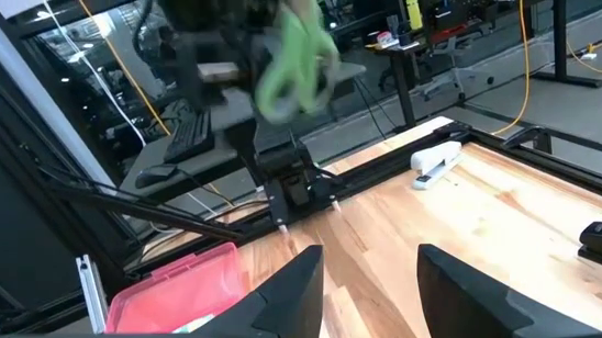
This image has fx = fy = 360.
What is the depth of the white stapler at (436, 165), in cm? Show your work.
Physical size ≈ 5.4 cm
Endpoints: (431, 148), (440, 176)
Size in pixels = √((440 − 431)² + (176 − 148)²) = 29 px
Depth = focal length × physical size ÷ size in pixels = 360 × 5.4 ÷ 29 = 67.0 cm
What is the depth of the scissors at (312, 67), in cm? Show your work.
Physical size ≈ 6.4 cm
Endpoints: (273, 56), (337, 74)
Size in pixels = √((337 − 273)² + (74 − 56)²) = 66 px
Depth = focal length × physical size ÷ size in pixels = 360 × 6.4 ÷ 66 = 34.9 cm
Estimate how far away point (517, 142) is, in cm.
62.5
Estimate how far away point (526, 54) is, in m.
3.51
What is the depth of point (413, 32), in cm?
248.5
